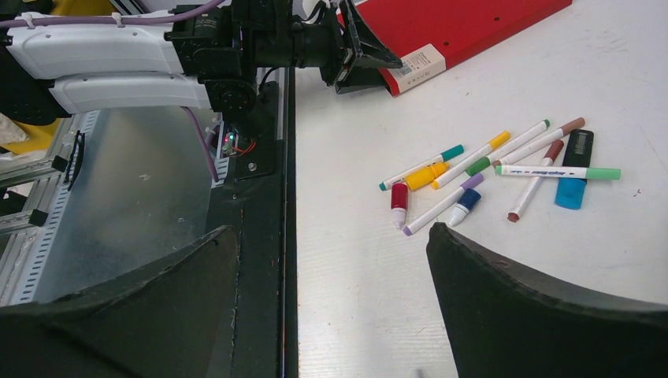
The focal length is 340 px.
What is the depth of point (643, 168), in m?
0.382
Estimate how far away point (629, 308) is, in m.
0.058
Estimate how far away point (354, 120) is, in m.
0.537
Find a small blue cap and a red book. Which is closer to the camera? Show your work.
Small blue cap: pixel (571, 187), depth ≈ 38.2 cm
Red book: pixel (435, 31), depth ≈ 54.2 cm
Compare the depths: 38.2 < 54.2
Closer: small blue cap
